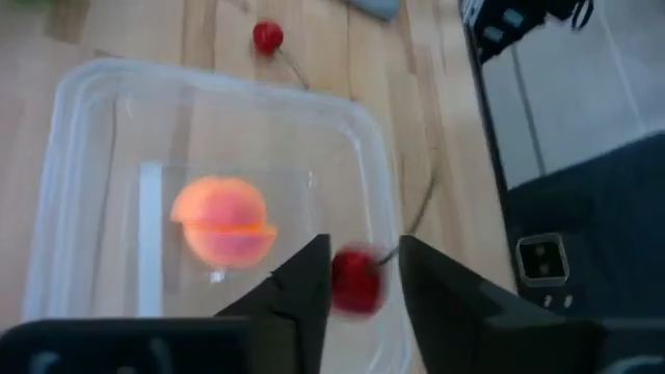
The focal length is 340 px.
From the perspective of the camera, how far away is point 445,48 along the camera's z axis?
0.407 m

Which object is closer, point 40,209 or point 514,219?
point 40,209

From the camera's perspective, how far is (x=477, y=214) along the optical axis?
34.8 centimetres

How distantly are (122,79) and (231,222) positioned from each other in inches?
5.04

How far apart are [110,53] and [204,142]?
0.082 m

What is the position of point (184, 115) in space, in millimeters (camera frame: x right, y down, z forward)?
(-104, -52, 231)

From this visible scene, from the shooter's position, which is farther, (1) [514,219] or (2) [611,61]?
(2) [611,61]

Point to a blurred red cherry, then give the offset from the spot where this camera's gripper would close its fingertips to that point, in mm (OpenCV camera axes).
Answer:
(356, 282), offset (-4, 8, -8)

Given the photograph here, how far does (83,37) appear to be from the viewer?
214 mm

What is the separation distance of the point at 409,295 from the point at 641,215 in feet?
1.003

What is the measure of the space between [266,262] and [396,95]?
0.699 ft

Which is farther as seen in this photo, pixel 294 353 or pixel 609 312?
pixel 609 312

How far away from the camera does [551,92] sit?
2.192m

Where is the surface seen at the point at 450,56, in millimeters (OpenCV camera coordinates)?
(140, -163, 407)

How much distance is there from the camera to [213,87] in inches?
9.74

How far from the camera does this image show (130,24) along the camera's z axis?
231mm

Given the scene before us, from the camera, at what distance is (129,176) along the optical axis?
0.205 metres

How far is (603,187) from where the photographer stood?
30.7 cm
